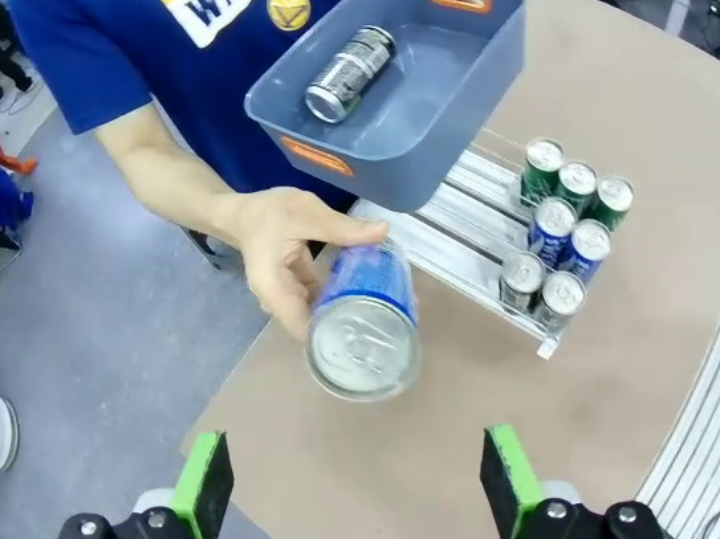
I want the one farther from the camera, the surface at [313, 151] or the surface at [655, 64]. surface at [655, 64]
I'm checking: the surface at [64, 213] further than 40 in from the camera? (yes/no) Yes.
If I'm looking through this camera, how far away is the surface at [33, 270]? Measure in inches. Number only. 82.2
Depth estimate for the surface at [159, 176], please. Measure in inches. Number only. 18.5
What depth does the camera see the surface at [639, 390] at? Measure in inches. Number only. 22.8
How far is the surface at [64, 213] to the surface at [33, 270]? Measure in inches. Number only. 13.5
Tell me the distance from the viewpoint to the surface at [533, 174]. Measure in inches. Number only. 23.4
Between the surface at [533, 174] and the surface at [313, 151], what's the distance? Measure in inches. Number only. 12.4
